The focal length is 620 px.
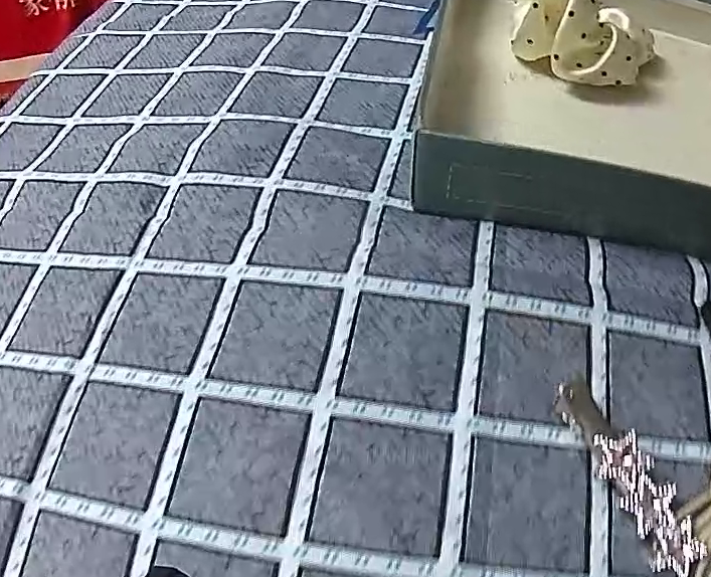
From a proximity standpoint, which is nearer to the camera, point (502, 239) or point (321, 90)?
point (502, 239)

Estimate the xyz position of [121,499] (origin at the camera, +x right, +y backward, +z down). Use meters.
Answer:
(-0.067, -0.156, 0.055)

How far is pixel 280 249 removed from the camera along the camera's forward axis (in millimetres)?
210

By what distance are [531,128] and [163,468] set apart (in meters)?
0.195

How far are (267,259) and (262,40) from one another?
6.47 inches

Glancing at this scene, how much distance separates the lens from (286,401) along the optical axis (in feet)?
0.572

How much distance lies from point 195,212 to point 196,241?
16mm

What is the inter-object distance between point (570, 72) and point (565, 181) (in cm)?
10.1

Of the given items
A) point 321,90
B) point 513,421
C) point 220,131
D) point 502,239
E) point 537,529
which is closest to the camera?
point 537,529

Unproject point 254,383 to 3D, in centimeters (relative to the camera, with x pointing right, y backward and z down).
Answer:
(-3.0, -17.8, 2.7)

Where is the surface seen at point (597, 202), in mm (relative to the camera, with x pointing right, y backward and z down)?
(81, -200, -31)

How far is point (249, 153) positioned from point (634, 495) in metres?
0.188

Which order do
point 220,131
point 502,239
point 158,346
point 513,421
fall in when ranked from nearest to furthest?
point 513,421 → point 158,346 → point 502,239 → point 220,131

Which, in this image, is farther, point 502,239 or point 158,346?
point 502,239

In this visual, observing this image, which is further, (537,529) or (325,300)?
(325,300)

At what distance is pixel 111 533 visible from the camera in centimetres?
15.0

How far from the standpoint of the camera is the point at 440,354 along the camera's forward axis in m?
0.183

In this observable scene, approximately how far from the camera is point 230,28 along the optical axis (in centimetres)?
32.7

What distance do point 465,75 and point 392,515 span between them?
0.674ft

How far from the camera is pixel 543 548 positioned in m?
0.143

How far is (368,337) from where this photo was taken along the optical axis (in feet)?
0.616

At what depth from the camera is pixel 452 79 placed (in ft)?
0.876

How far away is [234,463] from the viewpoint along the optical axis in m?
0.162
